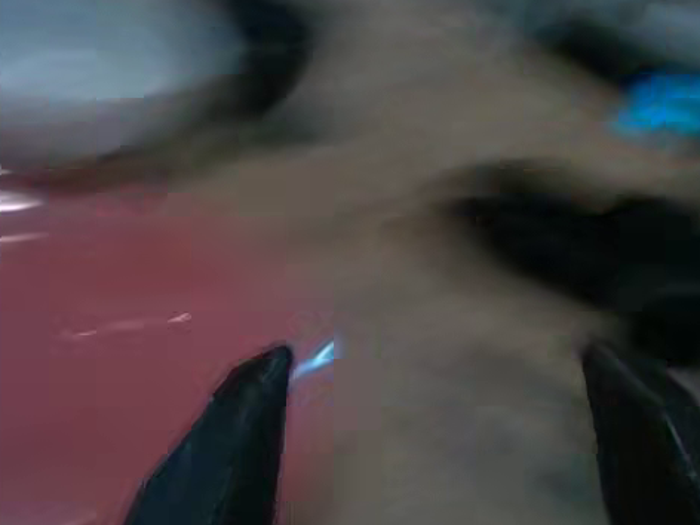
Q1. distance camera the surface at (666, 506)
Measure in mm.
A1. 70 millimetres

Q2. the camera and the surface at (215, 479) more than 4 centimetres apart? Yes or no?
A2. yes

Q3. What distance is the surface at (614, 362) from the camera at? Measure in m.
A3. 0.092 metres

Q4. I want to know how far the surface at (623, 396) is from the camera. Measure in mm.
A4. 84 millimetres

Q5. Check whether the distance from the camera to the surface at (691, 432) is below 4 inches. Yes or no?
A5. yes

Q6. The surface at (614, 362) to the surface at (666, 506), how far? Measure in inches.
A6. 1.0 inches

